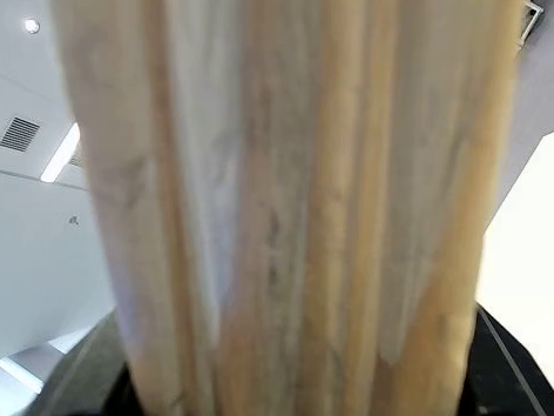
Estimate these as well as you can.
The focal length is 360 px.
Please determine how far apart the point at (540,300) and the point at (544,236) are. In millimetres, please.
121 mm
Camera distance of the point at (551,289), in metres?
0.422 m
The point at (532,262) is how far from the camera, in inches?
19.5 in
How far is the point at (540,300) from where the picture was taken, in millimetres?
429 mm
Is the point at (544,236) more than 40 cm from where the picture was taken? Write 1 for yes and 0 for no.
1
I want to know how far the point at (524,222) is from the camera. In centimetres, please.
58.4 cm
